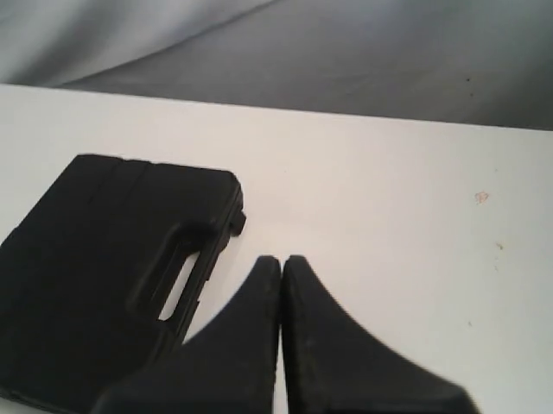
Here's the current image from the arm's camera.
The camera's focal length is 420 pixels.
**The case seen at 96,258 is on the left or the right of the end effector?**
Confirmed: left.

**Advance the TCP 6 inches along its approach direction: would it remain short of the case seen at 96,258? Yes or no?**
Yes.

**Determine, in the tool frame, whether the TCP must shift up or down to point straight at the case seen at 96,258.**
Go down.

